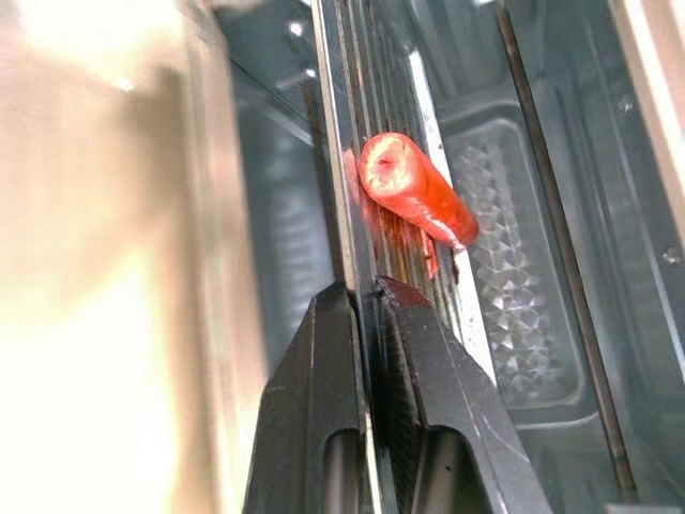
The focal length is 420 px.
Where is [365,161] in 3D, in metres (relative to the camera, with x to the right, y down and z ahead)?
(0.007, -0.023, 0.104)

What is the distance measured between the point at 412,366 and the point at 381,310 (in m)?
0.018

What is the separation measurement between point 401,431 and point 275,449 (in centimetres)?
2.0

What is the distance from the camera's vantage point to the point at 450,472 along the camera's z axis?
0.193ft

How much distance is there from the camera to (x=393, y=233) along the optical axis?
125mm

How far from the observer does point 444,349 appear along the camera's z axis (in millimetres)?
67

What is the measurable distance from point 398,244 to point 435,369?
69 millimetres

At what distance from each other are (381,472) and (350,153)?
7.0 centimetres

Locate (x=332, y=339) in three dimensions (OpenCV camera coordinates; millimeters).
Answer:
(-1, 14, 70)

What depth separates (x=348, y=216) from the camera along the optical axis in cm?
9.1

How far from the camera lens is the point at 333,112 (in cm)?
10.2

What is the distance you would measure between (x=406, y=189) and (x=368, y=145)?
0.57 inches

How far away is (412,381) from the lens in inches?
2.47

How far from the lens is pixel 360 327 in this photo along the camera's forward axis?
7.7 cm

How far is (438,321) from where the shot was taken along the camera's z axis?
7.3 cm

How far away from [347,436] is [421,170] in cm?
7.0

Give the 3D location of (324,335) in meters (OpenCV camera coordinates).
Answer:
(-0.002, 0.013, 0.071)

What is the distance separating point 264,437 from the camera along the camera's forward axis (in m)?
0.061
